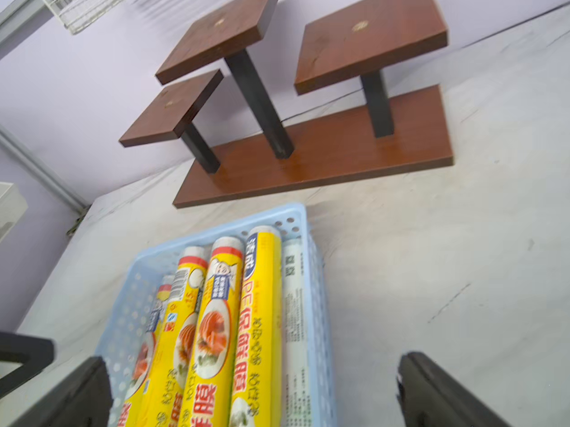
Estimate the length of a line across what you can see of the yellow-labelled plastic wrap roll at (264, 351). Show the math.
Actual span ≈ 3.8 cm
Edges: (236, 349), (281, 353)
Span in the image = sqrt((281 - 236)^2 + (353 - 349)^2) = 45 px
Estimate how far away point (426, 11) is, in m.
0.31
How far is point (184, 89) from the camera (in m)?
0.54
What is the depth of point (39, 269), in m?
0.79
